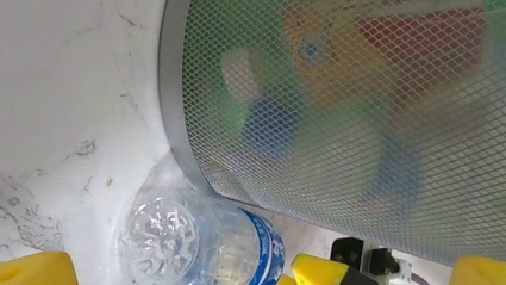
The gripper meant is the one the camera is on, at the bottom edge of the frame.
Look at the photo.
[request] On which side, left or right, of the fingers is the bottle?
[reply] left
[request] If we only count the gripper's forward direction, how far is the bottle from the fingertips, in meters?
[reply] 0.176 m
